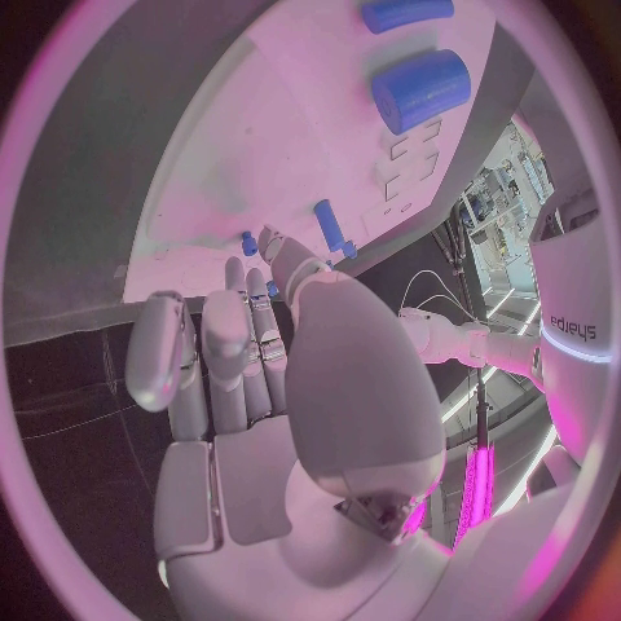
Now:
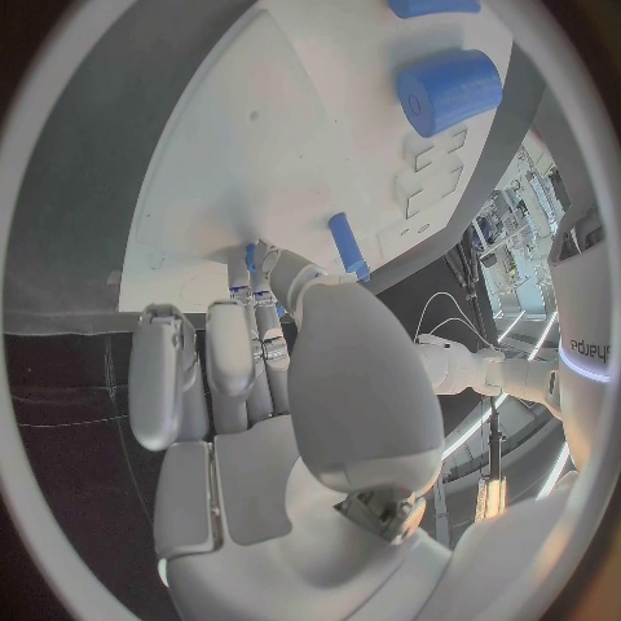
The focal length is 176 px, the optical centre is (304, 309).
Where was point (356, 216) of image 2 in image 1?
[339, 201]
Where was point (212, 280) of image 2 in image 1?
[211, 266]
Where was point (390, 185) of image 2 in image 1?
[369, 172]
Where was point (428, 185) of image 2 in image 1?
[405, 171]
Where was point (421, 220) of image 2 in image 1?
[402, 200]
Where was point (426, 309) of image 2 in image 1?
[410, 286]
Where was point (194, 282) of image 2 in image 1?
[194, 269]
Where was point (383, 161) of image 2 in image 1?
[361, 152]
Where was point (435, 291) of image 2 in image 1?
[419, 269]
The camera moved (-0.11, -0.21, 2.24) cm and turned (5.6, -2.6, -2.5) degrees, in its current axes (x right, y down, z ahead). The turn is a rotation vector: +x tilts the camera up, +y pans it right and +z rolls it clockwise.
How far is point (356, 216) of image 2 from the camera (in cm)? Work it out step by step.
In image 1: (339, 201)
Lens distortion: too large to triangulate
Depth ≈ 16.3 cm
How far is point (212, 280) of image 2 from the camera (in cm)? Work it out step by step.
In image 1: (211, 266)
Lens distortion: too large to triangulate
Depth ≈ 17.3 cm
